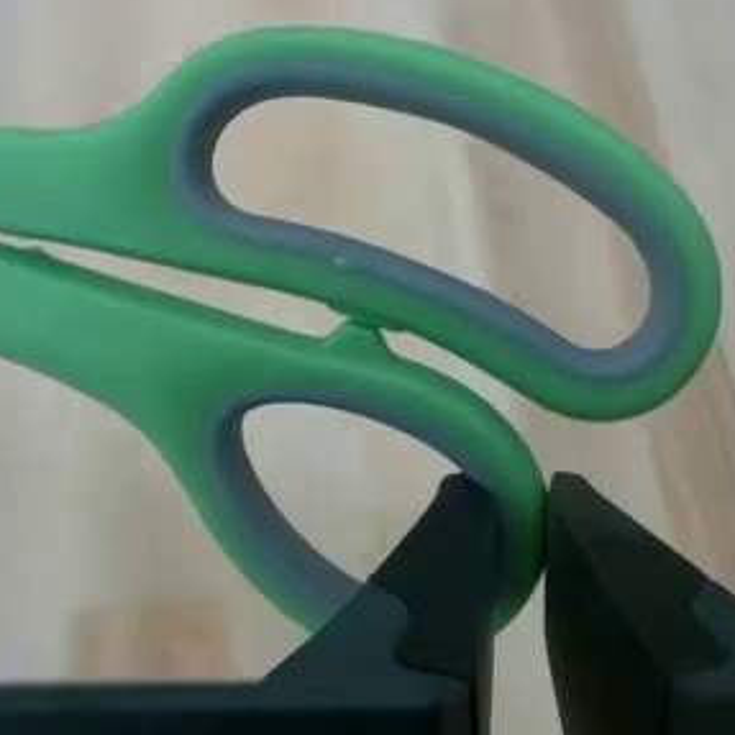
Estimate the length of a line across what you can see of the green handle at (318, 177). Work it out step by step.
Physical size ≈ 3.1 cm
Edges: (282, 290), (364, 34)
Apparent size = √((364 - 282)² + (290 - 34)²) = 269 px
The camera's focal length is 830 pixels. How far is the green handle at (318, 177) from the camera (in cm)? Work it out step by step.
Distance = focal length × physical size / apparent size = 830 × 3.1 / 269 = 9.6 cm
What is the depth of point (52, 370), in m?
0.104
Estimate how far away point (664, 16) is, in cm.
31.6
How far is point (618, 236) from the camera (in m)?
0.285
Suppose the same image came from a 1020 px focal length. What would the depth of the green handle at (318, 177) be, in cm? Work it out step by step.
Distance = focal length × physical size / apparent size = 1020 × 3.1 / 269 = 11.8 cm
